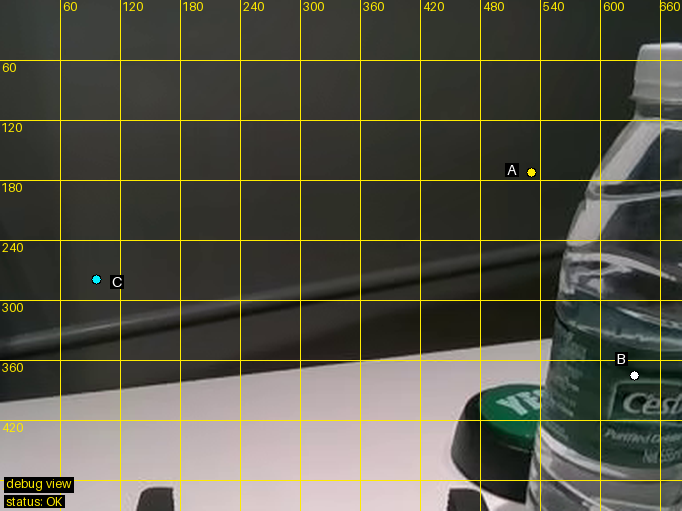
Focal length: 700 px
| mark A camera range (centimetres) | 116.4 |
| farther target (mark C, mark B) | mark C |
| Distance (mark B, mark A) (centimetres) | 91.4 |
